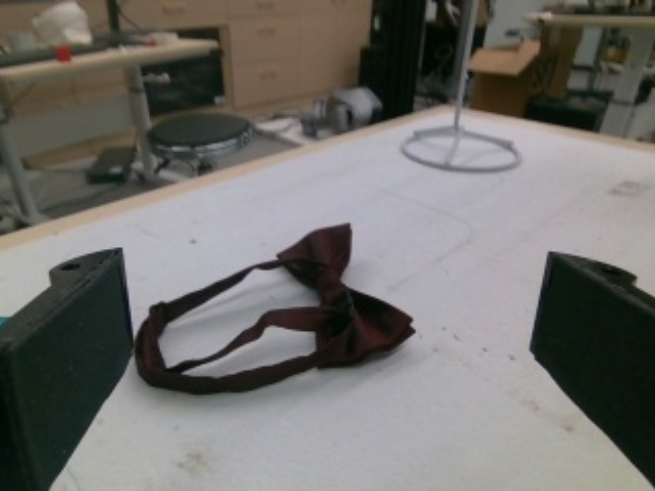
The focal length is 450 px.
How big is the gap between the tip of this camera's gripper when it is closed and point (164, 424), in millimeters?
146

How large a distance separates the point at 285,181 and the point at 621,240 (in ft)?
0.99

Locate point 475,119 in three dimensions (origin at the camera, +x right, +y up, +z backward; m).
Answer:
(0.219, 0.188, -0.686)

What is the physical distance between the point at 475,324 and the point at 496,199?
0.20 meters

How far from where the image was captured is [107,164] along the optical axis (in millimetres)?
2099

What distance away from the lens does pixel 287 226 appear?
0.38 metres

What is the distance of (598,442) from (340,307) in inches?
5.32

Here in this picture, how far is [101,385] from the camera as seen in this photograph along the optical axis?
7.5cm

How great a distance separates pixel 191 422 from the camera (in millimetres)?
211

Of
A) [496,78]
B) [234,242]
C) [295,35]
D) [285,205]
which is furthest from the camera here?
[295,35]

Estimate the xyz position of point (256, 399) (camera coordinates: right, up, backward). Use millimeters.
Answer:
(-36, -79, -224)

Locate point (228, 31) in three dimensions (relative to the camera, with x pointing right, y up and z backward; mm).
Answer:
(-586, 1256, -2555)

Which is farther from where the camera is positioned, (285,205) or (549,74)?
(549,74)

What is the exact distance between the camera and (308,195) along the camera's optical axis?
440 millimetres

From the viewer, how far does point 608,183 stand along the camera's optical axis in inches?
18.92

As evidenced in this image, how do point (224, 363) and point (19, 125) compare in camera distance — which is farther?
point (19, 125)

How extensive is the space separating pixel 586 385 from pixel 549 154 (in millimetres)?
537

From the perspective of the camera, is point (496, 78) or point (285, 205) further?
point (496, 78)

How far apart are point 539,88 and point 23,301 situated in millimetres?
2453

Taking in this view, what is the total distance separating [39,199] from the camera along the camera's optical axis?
188.6cm

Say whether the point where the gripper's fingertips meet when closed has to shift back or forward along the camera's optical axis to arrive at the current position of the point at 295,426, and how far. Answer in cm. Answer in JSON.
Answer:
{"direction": "forward", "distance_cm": 9.8}

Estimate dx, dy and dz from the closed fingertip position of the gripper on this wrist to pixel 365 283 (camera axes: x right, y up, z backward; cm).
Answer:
(2.6, -1.9, -20.0)

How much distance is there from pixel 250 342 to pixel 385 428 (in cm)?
9.0

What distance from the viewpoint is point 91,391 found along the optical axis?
0.234 feet

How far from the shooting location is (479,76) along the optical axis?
6.917 ft

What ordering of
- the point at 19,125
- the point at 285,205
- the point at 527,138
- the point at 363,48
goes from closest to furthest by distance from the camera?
the point at 285,205 → the point at 527,138 → the point at 19,125 → the point at 363,48

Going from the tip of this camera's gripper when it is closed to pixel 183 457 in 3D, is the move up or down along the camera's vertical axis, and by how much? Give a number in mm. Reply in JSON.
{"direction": "down", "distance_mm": 88}
